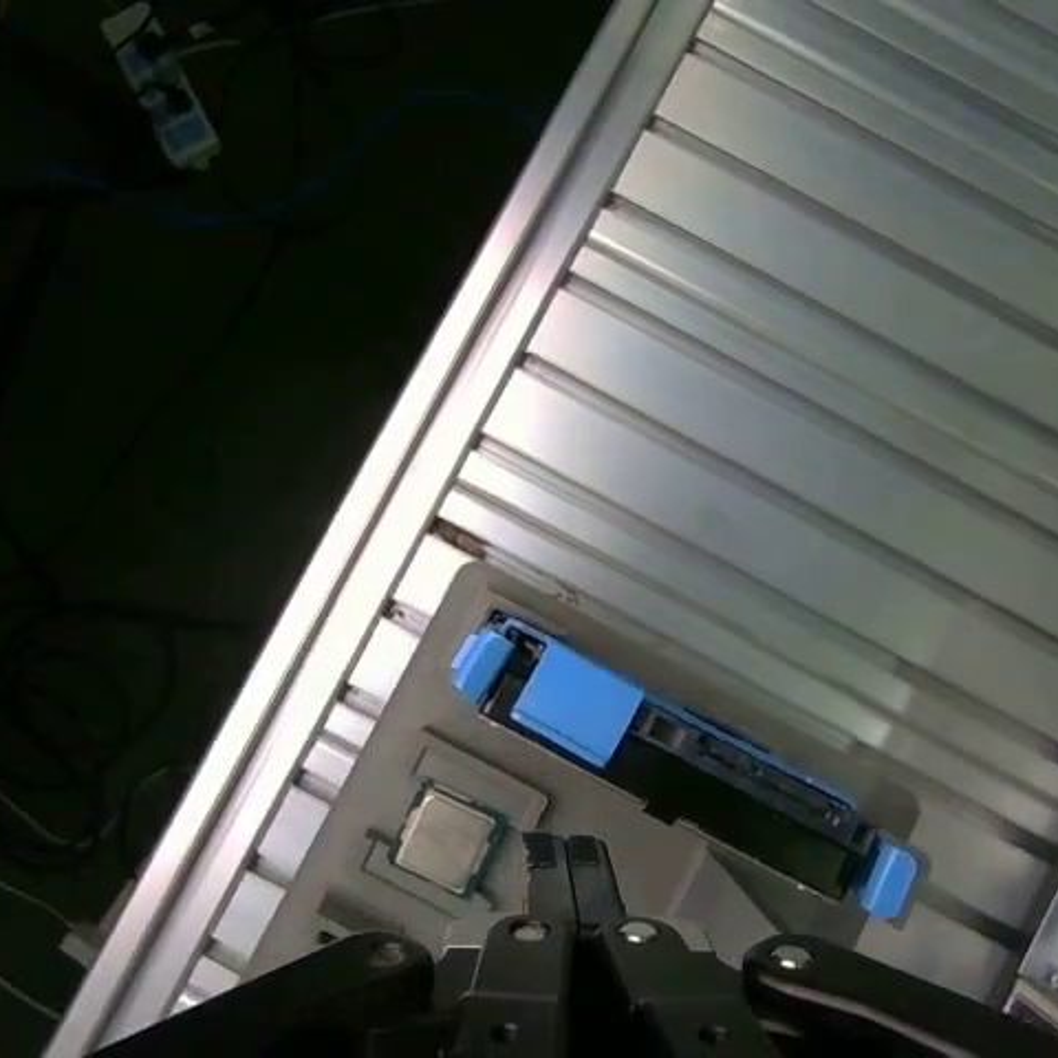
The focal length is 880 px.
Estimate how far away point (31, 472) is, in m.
1.194
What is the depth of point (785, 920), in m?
0.358
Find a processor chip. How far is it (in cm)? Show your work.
Position in the image: (448, 836)
Endpoints: (406, 821), (486, 859)
Size in pixels = √((486 - 406)² + (859 - 821)²) = 89 px
True size ≈ 3.5 cm
Distance = focal length · true size / size in pixels = 880 · 3.5 / 89 = 34.6 cm
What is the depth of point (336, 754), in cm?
36.3
